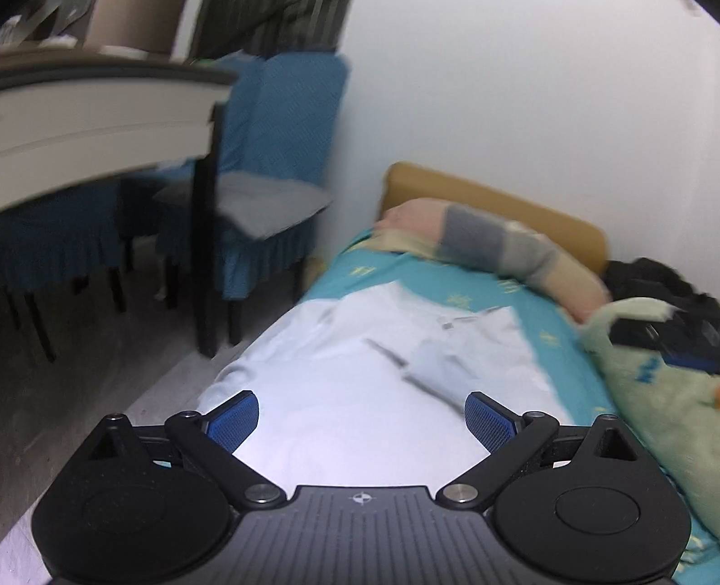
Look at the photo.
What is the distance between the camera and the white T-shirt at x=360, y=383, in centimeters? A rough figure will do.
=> 36 centimetres
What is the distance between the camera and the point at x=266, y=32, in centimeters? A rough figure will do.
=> 117 centimetres
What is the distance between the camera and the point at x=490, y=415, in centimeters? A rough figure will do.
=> 11 centimetres
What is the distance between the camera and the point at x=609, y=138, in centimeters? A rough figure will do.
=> 88 centimetres
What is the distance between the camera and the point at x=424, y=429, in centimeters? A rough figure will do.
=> 32 centimetres
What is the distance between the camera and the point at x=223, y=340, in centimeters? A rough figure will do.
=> 99 centimetres
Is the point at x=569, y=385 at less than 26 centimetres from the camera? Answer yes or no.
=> no
